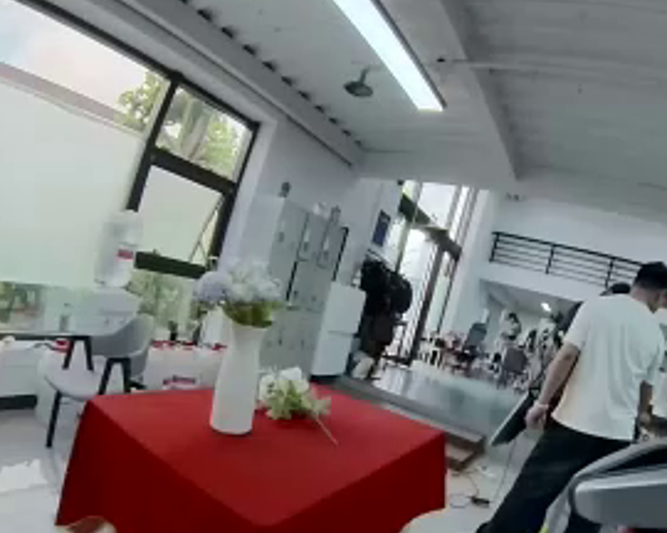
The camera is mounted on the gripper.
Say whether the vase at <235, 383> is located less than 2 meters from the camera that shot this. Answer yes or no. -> Yes
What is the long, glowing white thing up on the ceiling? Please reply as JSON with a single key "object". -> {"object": "ceiling light"}
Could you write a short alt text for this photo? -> Tilted view of a bright room with a decorated table, grey lockers and a person facing away.
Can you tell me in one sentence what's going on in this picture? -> In a bright indoor space with large windows, a cloth-covered table with flowers stands in the foreground while a person in a white T-shirt and dark trousers is turned away on the right.
